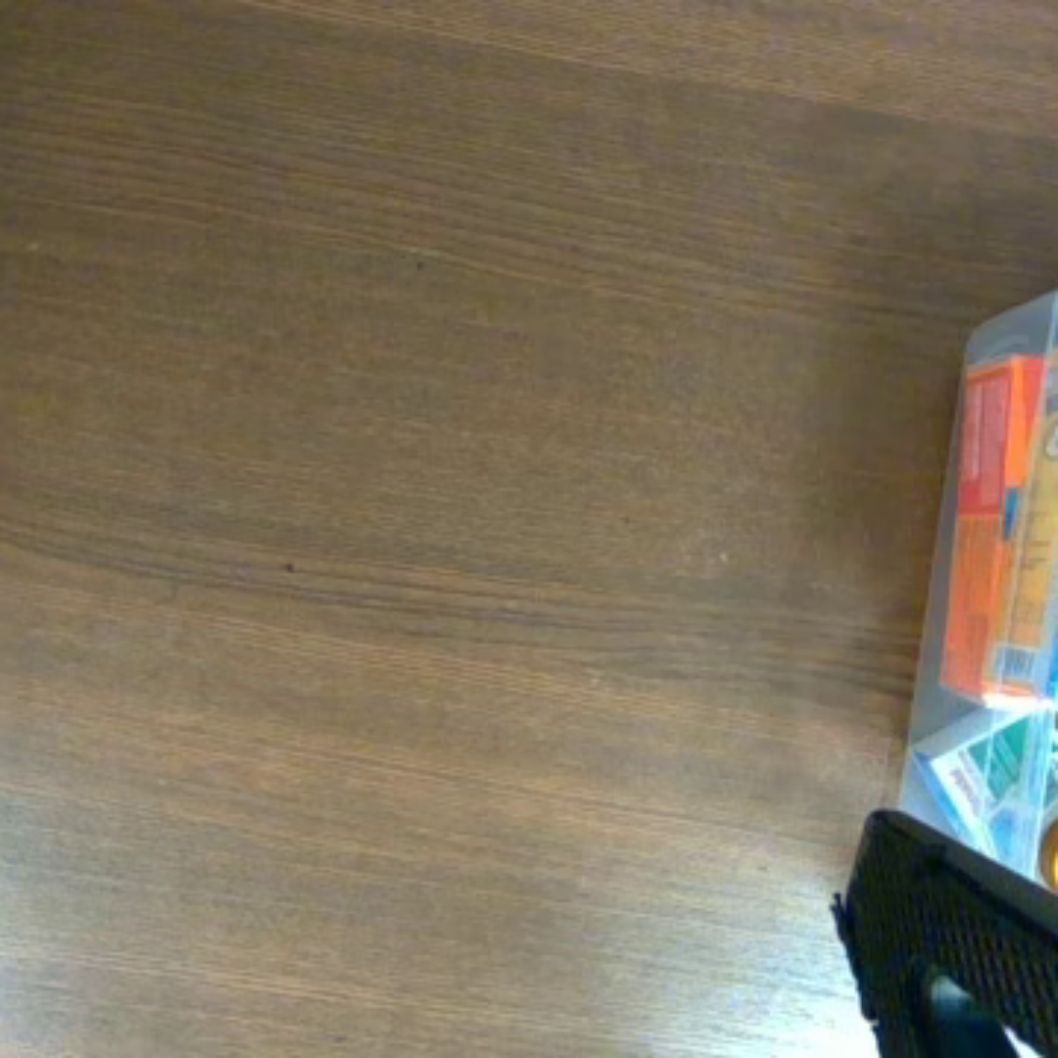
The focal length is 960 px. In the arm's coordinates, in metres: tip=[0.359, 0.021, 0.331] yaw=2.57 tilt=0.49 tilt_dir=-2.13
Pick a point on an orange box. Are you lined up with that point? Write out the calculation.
Orange box: pixel (1003, 380)
Going straight down, the gripper lands at: (403, 628)
Gap right in the image ≈ 0.260 m
Gap up in the image ≈ 0.111 m
Image right, in the arm's axes = (cos(yaw), sin(yaw)) = (cos(2.57), sin(2.57)) = (-0.841, 0.541)
Image up, in the arm's axes = (-sin(yaw), cos(yaw)) = (-0.541, -0.841)
Move = gap right × image right + gap up × image up = 0.260 × (-0.841, 0.541) + 0.111 × (-0.541, -0.841) = (-0.279, 0.047) m
New position = tip + move = (0.359, 0.021) + (-0.279, 0.047) = (0.080, 0.068) m
Distance to move = √((-0.279)² + 0.047²) = 0.283 m
Lined up (within 0.02 m)? 0.283 ≥ 0.02, so no
